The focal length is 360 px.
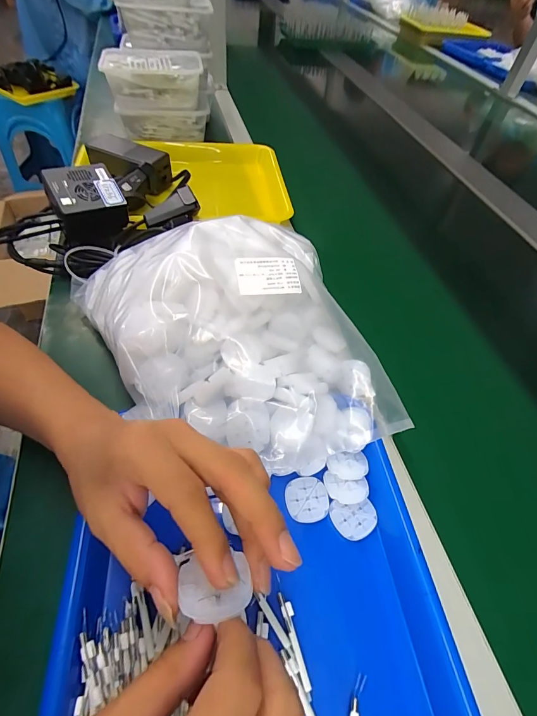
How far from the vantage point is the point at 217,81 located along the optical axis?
2.885ft

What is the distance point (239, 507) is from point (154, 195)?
22.21 inches

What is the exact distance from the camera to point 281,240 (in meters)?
0.378

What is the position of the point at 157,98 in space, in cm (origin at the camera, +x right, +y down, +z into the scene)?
(-19.8, -46.0, 63.4)

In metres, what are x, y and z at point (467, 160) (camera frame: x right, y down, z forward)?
(0.507, -0.502, 0.900)

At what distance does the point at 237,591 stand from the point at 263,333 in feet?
0.705

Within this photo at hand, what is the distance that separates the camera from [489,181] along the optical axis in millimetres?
876

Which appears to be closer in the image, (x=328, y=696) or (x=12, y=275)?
(x=328, y=696)

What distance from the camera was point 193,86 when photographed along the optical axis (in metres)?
0.618

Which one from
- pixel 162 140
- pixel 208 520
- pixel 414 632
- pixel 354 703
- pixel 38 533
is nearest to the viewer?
pixel 208 520

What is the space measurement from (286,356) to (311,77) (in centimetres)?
144.7

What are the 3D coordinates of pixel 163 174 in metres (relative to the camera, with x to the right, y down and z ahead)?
(-0.169, -0.296, 0.576)

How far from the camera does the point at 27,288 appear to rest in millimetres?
1163

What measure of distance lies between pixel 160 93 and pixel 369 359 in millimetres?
617

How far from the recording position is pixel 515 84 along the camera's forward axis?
1.031 m

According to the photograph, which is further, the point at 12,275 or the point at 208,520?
the point at 12,275

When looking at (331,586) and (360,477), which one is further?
(360,477)

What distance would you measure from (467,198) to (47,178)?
136.1cm

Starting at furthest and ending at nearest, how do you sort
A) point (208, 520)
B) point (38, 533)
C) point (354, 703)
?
point (38, 533), point (354, 703), point (208, 520)

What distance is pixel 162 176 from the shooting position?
22.63 inches

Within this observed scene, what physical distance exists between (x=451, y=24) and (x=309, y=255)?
172.8 centimetres

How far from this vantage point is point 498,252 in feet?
2.532

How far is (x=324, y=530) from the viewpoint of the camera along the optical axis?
28.7cm
